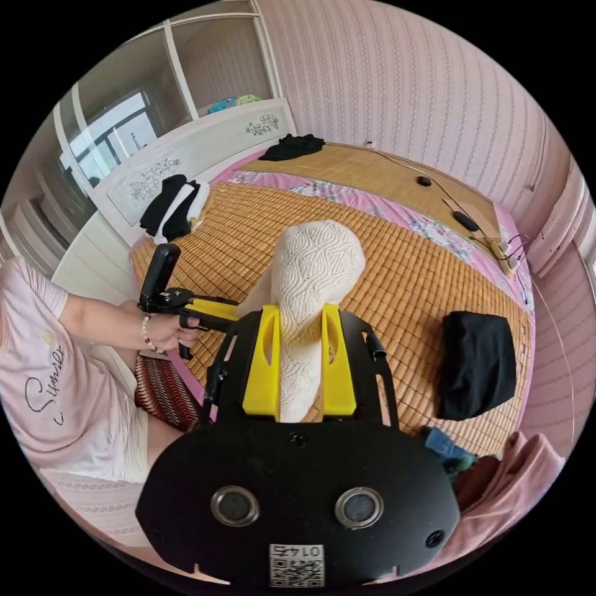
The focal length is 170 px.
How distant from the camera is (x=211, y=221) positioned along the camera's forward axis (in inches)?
34.44

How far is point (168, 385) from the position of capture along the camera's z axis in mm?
592

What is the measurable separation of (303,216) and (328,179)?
463mm

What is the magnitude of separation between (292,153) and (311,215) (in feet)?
3.532

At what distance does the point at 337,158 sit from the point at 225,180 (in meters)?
0.968

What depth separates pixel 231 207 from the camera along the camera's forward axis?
3.012ft

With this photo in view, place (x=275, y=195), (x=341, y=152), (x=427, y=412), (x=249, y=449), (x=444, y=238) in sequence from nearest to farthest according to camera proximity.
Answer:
(x=249, y=449) < (x=427, y=412) < (x=444, y=238) < (x=275, y=195) < (x=341, y=152)

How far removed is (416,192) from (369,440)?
1.304 meters

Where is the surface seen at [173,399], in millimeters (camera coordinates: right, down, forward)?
(-531, 402, 560)

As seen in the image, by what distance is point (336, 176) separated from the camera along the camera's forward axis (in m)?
0.976

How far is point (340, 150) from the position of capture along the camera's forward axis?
1.260 m

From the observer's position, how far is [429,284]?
53.7cm

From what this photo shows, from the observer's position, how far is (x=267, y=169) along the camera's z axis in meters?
1.162

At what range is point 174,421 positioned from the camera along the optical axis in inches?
19.07

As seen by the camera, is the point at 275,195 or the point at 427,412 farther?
the point at 275,195

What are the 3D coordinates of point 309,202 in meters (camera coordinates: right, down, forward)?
(0.055, -0.544, 0.840)

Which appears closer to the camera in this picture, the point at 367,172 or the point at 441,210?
the point at 441,210

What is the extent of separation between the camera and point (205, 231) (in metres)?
0.835

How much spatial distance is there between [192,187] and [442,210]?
1.473 m

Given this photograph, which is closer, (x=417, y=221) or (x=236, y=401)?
(x=236, y=401)

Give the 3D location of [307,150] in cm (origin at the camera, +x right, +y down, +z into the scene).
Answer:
(7.4, -143.6, 126.0)

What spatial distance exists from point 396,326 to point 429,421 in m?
0.310

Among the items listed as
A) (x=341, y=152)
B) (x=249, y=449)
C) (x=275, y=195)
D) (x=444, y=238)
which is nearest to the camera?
(x=249, y=449)
